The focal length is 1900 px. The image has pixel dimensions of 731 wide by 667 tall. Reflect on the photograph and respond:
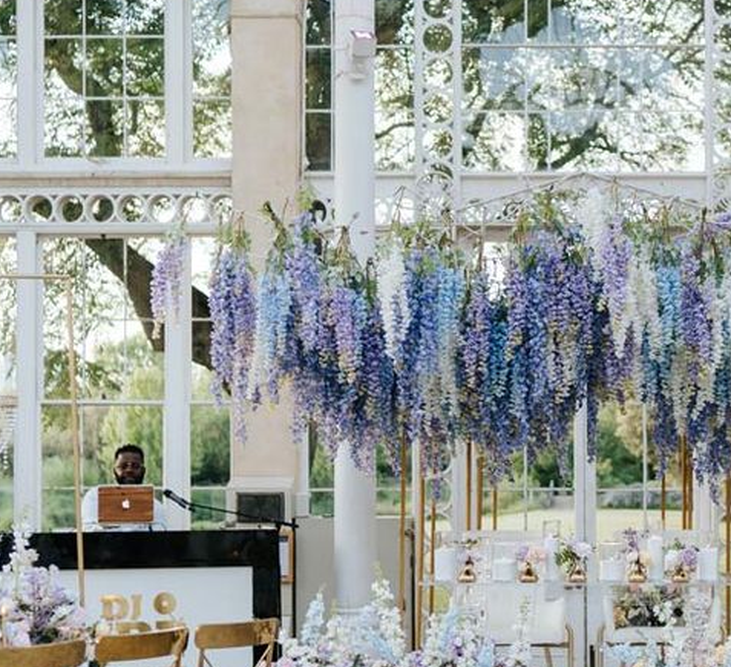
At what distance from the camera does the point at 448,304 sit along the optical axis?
741 centimetres

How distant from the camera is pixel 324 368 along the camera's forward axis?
768 cm

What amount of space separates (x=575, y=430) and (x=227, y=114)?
275 cm

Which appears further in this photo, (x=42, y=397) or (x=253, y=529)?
(x=42, y=397)

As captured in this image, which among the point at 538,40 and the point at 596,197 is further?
the point at 538,40

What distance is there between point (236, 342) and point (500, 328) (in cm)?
108

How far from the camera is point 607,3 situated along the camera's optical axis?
36.6 feet

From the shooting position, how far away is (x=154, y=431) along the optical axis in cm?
1109

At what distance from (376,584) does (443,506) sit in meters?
3.63

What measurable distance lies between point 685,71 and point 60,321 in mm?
3941

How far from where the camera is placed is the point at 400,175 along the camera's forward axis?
36.6 feet

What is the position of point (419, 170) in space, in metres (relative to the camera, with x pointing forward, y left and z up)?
(11.16, -0.32, 0.96)

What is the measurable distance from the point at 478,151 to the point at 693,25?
1464 mm

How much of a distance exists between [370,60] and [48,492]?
399cm

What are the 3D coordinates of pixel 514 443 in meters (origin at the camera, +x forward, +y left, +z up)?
(7.76, -0.61, -0.45)

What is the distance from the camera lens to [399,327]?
7411 mm

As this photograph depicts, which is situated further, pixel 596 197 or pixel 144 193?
pixel 144 193

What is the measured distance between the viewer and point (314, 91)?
444 inches

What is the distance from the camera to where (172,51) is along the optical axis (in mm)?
11187

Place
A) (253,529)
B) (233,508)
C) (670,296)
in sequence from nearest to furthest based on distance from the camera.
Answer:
(670,296), (253,529), (233,508)

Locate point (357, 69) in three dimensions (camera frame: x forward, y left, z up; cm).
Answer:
(826, 3, 115)

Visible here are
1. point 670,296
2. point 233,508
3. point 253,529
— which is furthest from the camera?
point 233,508

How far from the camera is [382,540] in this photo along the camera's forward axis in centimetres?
1029
